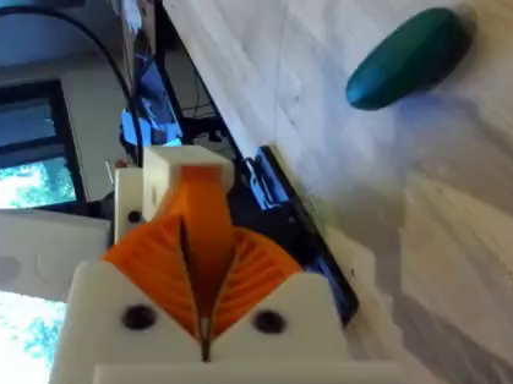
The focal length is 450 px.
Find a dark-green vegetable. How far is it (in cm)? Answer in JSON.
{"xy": [408, 56], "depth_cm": 23.5}
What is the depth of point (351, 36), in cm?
31.8
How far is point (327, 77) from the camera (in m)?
0.36
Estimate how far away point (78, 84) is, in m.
4.30
